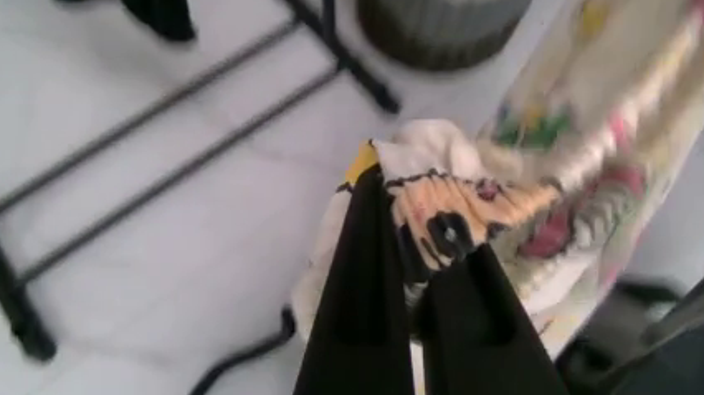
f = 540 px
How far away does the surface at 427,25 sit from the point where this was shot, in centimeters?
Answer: The camera is separated from the surface at 427,25 by 83.4 centimeters.
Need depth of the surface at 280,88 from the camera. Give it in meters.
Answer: The surface at 280,88 has a depth from the camera of 1.013 meters.
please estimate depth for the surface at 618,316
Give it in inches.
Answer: The surface at 618,316 is at a depth of 24.3 inches.
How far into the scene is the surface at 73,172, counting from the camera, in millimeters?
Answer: The surface at 73,172 has a depth from the camera of 947 millimeters.
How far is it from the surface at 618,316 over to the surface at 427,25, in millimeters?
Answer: Between the surface at 618,316 and the surface at 427,25, the distance is 498 millimeters.
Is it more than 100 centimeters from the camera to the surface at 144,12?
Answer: No.
